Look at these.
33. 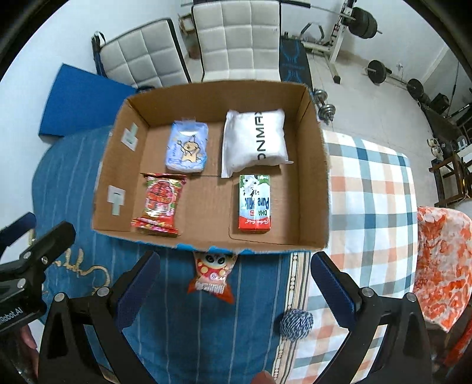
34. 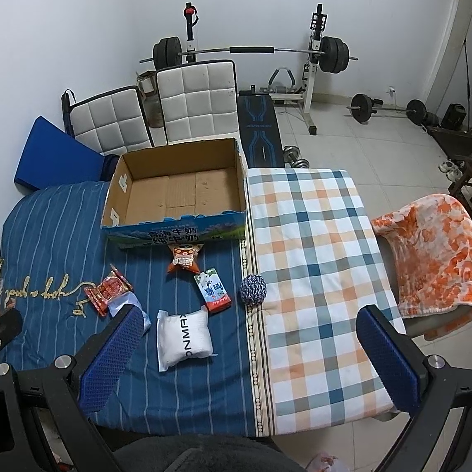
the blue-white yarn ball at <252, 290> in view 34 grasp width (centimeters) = 5.5
